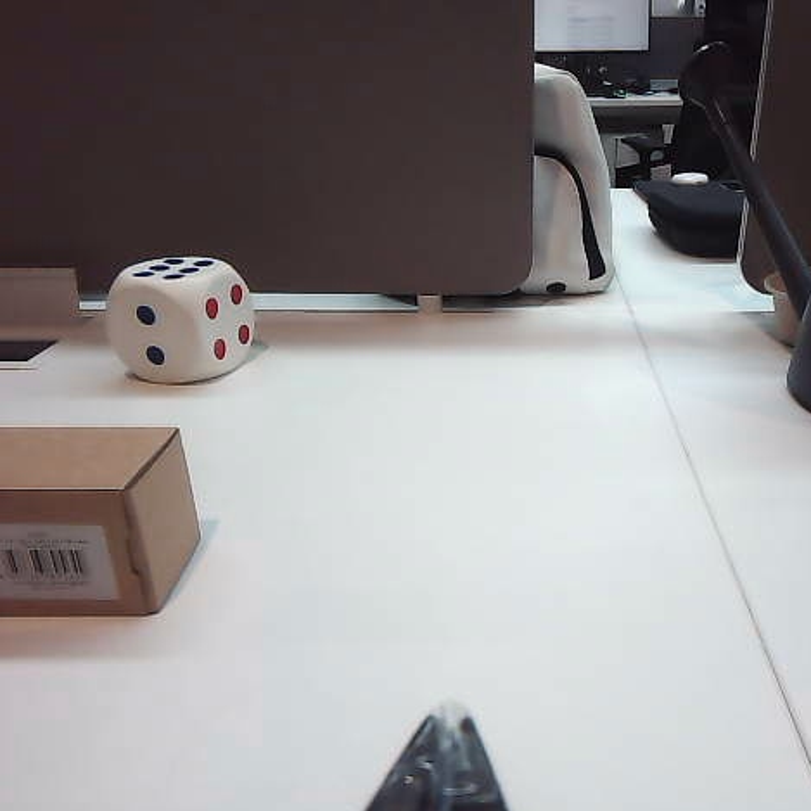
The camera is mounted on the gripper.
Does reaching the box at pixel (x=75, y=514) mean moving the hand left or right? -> left
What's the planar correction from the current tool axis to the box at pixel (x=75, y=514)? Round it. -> left 19 cm; down 14 cm
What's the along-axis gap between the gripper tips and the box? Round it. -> 20 cm
